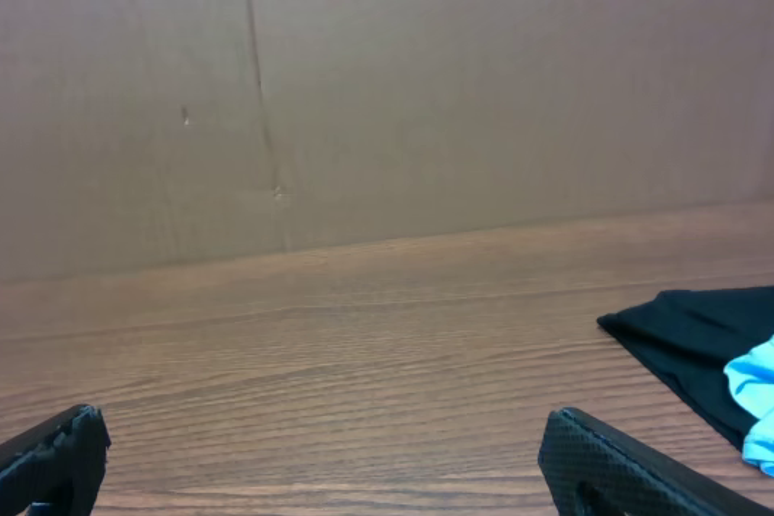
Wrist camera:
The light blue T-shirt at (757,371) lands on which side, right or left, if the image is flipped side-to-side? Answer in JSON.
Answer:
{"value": "left"}
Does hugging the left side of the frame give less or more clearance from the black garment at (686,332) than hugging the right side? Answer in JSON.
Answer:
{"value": "more"}
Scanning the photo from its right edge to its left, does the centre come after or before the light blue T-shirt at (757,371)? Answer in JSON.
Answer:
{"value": "after"}
